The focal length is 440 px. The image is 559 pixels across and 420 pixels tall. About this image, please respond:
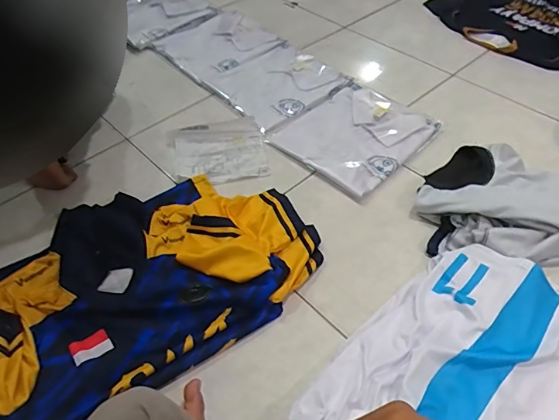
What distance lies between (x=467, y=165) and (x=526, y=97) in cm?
32.1

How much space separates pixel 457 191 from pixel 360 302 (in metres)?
0.304

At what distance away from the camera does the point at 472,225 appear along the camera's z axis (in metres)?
0.799

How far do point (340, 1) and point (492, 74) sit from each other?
2.074 feet

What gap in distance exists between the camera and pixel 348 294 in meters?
0.757

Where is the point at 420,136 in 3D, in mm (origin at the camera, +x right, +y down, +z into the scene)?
(319, -166, 991)

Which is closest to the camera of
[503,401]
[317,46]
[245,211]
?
[503,401]

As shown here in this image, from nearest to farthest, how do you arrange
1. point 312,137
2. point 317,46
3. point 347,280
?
1. point 347,280
2. point 312,137
3. point 317,46

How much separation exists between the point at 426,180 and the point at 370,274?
24.3 centimetres

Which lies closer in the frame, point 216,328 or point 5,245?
point 216,328

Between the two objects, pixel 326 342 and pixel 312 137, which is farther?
pixel 312 137

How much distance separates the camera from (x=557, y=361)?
65.3cm

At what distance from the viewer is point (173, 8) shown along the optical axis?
4.092 ft

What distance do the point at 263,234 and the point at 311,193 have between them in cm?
15.7

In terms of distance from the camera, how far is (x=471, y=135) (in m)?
1.007

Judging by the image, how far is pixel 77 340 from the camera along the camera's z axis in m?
0.665

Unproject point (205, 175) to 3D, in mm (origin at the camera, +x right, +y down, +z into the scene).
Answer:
(-153, -71, 906)

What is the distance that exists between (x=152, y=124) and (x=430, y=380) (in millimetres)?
769

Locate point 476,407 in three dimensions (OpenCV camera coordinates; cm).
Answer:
(27.4, 27.4, 60.8)

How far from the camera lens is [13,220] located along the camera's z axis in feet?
2.638

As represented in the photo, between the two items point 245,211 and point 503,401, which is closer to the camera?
point 503,401

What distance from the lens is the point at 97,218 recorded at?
29.98 inches

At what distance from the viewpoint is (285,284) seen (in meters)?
0.729
